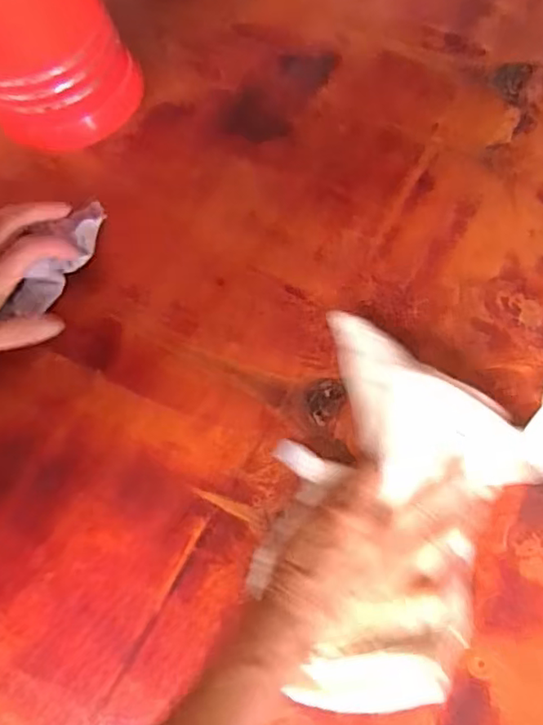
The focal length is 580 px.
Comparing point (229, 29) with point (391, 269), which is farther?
point (229, 29)

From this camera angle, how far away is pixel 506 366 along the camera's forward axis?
42.4 centimetres

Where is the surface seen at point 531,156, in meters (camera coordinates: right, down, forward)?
(0.236, -0.186, 0.483)

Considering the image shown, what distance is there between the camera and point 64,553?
44.4cm

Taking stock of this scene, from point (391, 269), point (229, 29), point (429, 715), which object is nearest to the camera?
point (429, 715)

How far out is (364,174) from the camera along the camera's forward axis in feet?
1.66

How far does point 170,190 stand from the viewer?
1.748 feet

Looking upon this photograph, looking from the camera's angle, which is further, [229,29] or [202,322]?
[229,29]

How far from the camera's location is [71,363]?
0.49 m

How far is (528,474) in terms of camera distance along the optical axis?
0.39 meters

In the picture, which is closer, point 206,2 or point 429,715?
point 429,715

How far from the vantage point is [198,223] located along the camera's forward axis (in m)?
0.52

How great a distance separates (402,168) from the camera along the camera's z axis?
1.641 feet

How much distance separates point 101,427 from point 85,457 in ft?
0.08

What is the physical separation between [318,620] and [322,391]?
0.16 metres

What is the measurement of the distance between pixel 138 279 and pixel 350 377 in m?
0.20

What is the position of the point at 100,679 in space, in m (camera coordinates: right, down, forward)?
(-0.105, 0.204, 0.412)

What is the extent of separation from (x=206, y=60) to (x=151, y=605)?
490mm

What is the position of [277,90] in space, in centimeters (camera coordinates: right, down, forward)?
(0.9, -26.4, 55.5)

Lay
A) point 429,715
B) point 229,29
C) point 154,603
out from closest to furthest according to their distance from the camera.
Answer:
point 429,715, point 154,603, point 229,29

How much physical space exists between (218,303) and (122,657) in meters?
0.26

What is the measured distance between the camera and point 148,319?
0.49m

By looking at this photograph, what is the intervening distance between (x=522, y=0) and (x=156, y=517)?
23.36 inches
